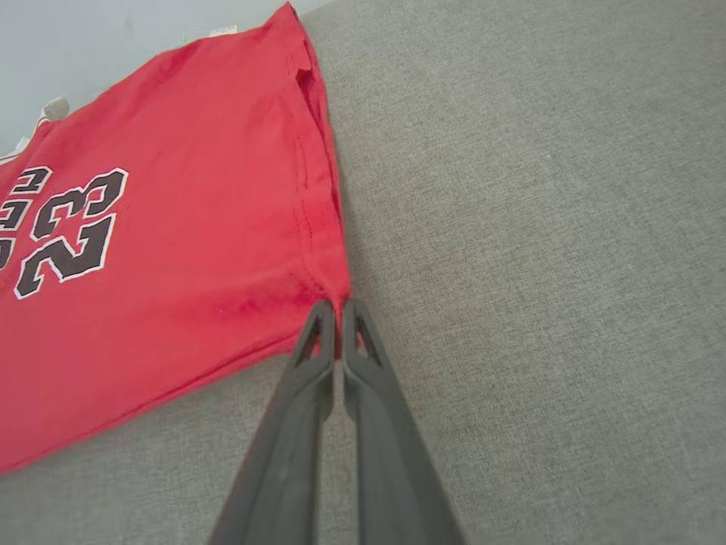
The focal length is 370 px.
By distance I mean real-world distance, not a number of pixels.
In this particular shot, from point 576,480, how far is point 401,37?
266mm

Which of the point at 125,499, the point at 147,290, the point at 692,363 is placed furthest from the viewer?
the point at 147,290

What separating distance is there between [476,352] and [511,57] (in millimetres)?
174

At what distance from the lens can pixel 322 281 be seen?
6.51 inches

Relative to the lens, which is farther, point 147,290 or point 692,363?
point 147,290

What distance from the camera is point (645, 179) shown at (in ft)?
0.56

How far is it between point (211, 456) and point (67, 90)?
1.723 ft

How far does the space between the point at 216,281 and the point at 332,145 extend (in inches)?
3.86

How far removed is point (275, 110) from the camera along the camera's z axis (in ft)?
0.78

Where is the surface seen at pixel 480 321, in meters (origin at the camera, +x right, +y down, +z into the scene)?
(0.049, 0.021, 0.156)

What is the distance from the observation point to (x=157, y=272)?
0.20 metres

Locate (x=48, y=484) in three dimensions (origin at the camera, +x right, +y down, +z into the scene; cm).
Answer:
(-16.0, 10.7, 16.9)

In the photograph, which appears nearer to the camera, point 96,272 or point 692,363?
point 692,363

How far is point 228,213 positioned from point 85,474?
151 mm

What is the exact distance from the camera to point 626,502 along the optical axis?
0.403 ft

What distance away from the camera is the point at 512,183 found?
181mm

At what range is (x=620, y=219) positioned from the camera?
0.536ft

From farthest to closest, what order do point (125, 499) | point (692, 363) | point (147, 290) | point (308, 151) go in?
point (308, 151) > point (147, 290) > point (125, 499) > point (692, 363)

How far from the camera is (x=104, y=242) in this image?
222mm

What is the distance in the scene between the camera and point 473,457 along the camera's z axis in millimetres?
137

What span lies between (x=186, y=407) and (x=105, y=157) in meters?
0.20

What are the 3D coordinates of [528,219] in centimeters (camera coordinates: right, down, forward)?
(7.4, -2.4, 17.2)

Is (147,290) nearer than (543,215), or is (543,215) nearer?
(543,215)
